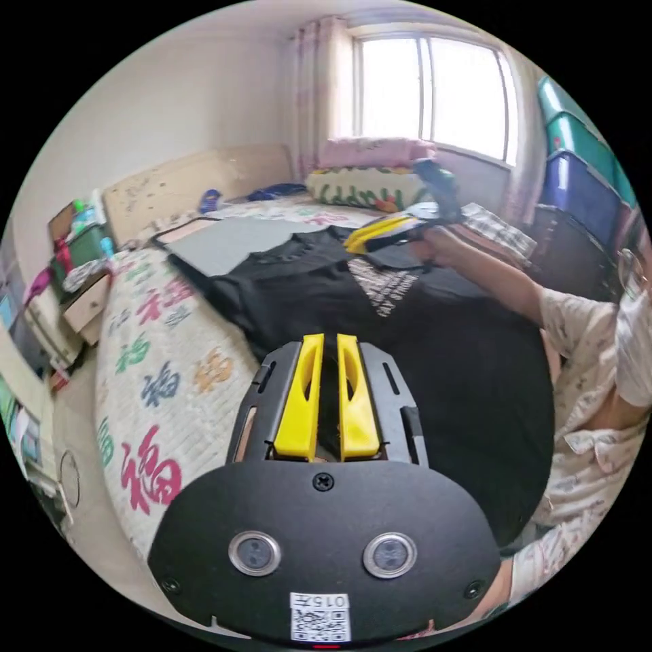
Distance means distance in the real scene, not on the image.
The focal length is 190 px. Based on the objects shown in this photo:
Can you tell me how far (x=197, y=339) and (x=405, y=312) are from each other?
670mm

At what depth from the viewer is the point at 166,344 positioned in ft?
1.75

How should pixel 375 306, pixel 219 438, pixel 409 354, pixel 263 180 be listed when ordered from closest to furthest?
pixel 219 438 < pixel 409 354 < pixel 375 306 < pixel 263 180

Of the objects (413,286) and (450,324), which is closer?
(450,324)

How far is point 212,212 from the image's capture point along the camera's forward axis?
2.29 metres

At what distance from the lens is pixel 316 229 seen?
1198 mm

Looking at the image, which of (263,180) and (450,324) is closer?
(450,324)

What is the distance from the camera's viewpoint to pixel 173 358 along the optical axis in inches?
19.31

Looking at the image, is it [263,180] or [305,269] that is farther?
[263,180]

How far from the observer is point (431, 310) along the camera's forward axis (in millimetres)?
555

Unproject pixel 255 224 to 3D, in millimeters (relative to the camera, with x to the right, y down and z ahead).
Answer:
(-647, -945, 1435)

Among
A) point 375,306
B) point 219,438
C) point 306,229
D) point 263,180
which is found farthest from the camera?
point 263,180

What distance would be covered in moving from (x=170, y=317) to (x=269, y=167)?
13.939 feet

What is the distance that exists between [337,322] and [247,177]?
4157 millimetres

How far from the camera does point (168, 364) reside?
476 mm

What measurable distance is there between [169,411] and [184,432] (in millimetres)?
87

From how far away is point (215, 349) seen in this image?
50.6cm

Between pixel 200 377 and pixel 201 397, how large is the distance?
0.06 meters

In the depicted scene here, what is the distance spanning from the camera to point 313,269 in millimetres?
741

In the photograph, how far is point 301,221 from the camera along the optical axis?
1.47 m

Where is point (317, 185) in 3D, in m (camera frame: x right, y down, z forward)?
(-0.171, -2.001, 2.143)

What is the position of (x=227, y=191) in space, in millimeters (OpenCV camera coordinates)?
(-1923, -2640, 2684)

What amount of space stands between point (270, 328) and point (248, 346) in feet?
0.27
